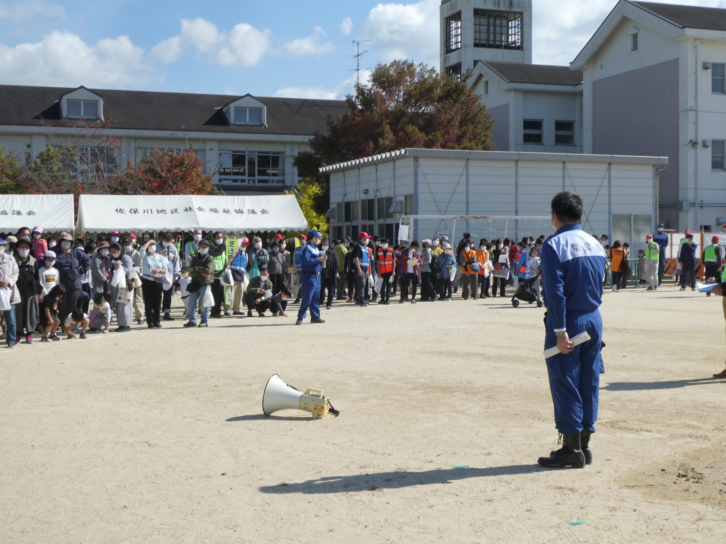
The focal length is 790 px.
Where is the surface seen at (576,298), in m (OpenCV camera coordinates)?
(1.52, 0.19, 5.66)

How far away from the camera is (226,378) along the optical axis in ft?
32.1

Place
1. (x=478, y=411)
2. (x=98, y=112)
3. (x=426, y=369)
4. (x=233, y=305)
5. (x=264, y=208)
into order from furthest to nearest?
(x=98, y=112)
(x=264, y=208)
(x=233, y=305)
(x=426, y=369)
(x=478, y=411)

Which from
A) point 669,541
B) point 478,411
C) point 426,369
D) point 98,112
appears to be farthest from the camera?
point 98,112

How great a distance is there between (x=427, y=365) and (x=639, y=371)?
2.68 meters

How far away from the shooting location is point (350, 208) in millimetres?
31734

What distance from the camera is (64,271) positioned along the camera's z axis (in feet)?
47.0

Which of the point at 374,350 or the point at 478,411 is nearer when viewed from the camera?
the point at 478,411

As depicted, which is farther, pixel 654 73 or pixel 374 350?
pixel 654 73

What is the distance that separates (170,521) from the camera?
471 centimetres

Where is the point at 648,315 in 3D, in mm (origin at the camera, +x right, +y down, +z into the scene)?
(6122, 934, 17016)

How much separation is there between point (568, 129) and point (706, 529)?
41508 millimetres

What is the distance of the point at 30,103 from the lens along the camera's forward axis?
4469cm

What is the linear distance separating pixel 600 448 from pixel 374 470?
73.6 inches

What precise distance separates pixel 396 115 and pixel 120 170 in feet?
45.6

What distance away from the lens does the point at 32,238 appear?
17156 millimetres

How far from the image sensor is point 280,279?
795 inches

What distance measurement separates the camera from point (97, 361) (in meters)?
11.3

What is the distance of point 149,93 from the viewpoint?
4859 centimetres

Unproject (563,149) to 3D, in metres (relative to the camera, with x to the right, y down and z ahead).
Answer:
(10.98, -6.74, 43.53)

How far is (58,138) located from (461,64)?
89.7 feet

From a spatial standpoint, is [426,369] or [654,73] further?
[654,73]

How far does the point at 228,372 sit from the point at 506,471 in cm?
529
